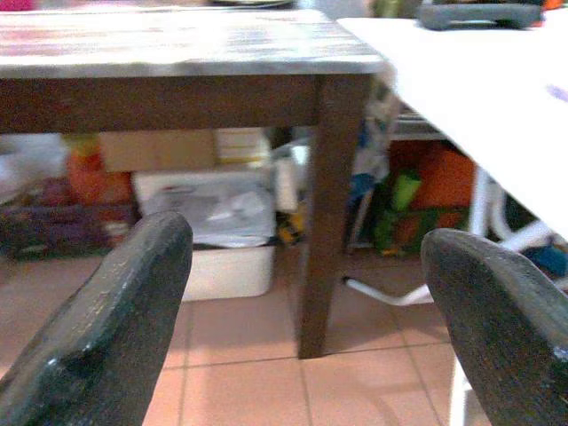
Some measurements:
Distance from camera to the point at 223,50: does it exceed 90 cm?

no

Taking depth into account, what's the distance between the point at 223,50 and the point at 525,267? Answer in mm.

449

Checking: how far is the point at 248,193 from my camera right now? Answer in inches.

36.7

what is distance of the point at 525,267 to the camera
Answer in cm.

7.3

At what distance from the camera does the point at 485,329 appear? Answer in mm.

74

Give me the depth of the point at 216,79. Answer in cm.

43.3

